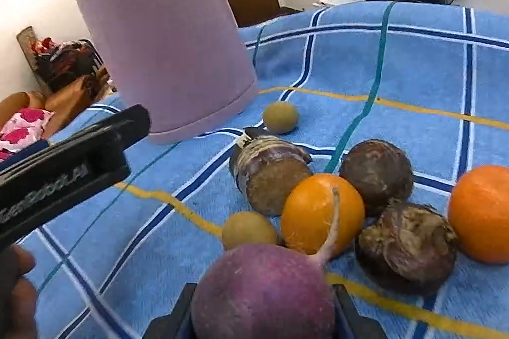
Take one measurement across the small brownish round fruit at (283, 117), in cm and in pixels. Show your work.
True size ≈ 2.6 cm
Opposite edges: (262, 117), (298, 117)
Size in the image = 298 - 262 = 36 px
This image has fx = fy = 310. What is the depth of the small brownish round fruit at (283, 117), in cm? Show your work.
Depth = focal length * true size / size in the image = 310 * 2.6 / 36 = 22.4 cm
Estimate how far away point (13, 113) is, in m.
2.09
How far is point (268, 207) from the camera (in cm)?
15.9
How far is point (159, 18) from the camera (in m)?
0.19
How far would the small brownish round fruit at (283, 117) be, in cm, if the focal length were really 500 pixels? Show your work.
Depth = focal length * true size / size in the image = 500 * 2.6 / 36 = 36.1 cm
